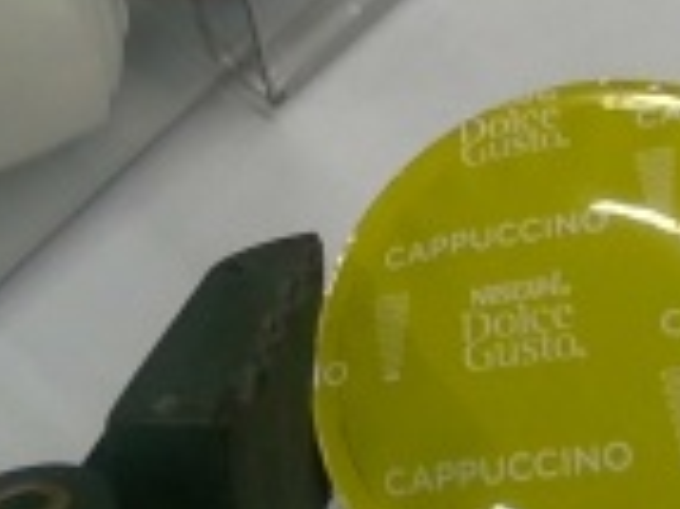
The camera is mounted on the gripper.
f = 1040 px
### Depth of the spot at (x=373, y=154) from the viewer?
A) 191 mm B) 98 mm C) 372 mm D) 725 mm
A) 191 mm

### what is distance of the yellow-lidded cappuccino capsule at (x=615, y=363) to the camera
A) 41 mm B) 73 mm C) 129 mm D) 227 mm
B) 73 mm

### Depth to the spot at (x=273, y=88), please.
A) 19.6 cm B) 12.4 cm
A) 19.6 cm

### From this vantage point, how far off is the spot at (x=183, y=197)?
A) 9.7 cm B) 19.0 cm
B) 19.0 cm

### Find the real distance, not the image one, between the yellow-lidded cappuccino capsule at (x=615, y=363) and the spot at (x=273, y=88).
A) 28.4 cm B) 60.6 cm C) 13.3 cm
C) 13.3 cm

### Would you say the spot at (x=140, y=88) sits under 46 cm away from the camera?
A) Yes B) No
A) Yes

